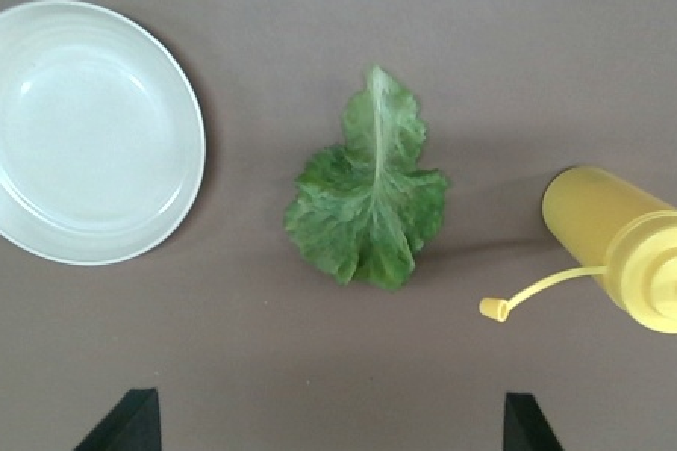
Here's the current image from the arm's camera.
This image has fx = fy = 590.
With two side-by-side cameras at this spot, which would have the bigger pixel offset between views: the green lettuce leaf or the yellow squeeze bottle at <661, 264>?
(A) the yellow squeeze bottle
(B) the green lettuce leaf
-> A
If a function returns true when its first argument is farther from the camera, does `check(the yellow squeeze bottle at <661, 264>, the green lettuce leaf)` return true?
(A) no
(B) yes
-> A
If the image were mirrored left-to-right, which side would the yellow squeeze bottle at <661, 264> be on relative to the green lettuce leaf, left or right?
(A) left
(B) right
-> A
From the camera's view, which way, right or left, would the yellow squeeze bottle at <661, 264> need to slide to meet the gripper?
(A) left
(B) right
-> A
